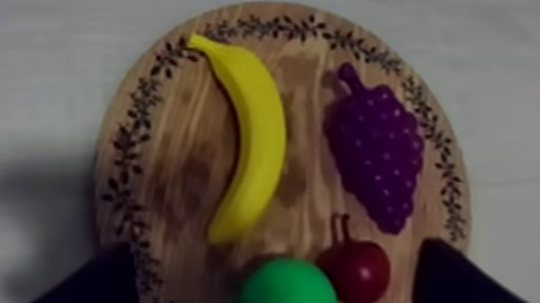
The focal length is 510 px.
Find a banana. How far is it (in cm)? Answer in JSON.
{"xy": [237, 65], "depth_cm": 34.9}
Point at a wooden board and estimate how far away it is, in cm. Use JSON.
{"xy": [166, 144], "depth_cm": 34.2}
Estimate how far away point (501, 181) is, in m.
0.467
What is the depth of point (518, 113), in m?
0.498
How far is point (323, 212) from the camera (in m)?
0.382
